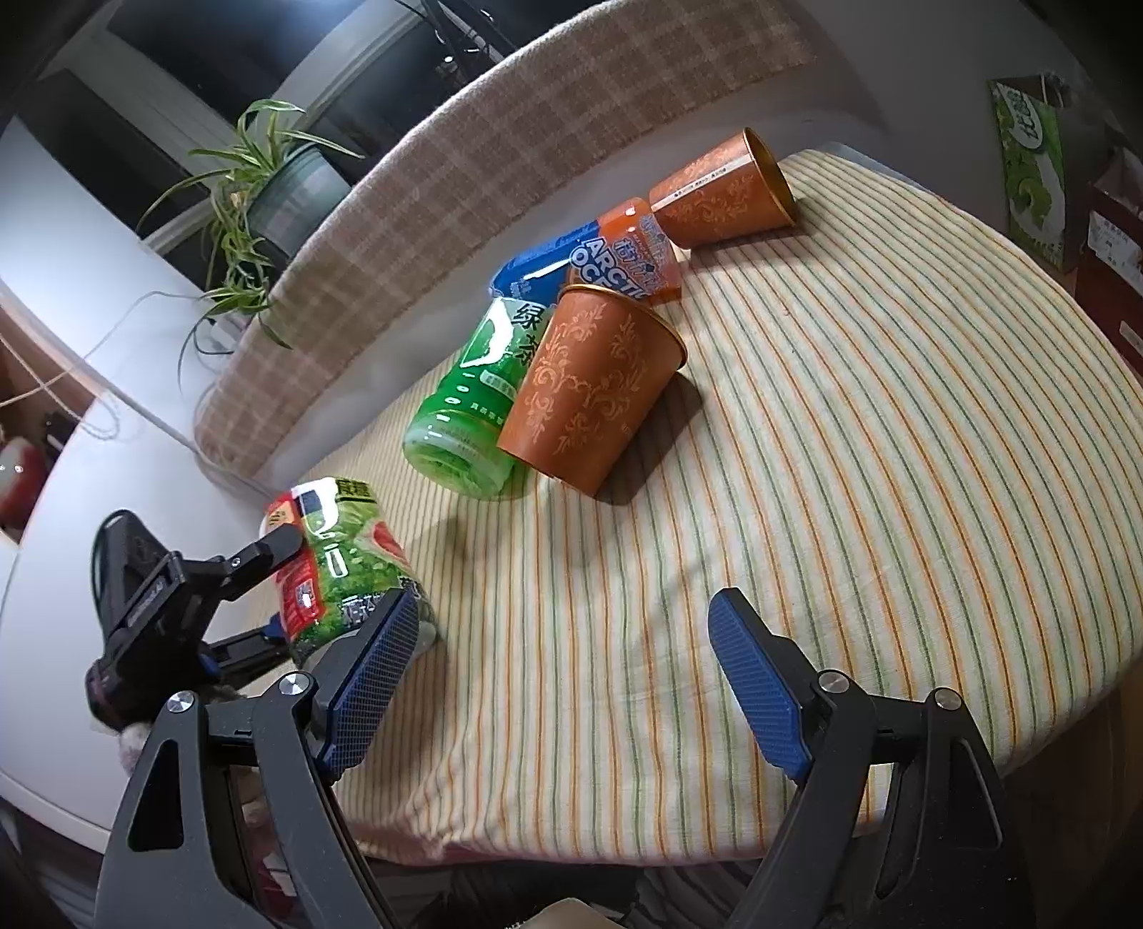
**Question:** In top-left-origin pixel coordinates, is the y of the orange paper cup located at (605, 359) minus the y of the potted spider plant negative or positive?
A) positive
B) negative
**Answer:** A

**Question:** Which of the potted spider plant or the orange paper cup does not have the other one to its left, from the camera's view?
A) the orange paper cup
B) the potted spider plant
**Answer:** B

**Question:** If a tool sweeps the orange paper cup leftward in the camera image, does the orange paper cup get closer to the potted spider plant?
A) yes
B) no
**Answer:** A

